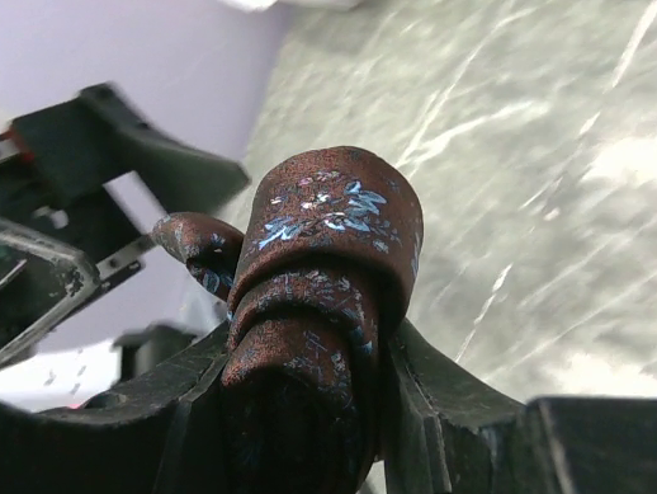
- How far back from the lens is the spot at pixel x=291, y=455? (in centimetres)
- About 8.8 cm.
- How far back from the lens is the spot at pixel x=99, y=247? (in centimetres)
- About 28.1 cm.
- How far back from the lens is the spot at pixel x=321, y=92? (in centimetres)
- About 57.8 cm.
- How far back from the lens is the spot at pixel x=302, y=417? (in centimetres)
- About 8.6 cm.
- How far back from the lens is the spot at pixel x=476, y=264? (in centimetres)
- About 34.4 cm.
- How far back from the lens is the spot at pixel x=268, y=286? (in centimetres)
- About 9.3 cm.
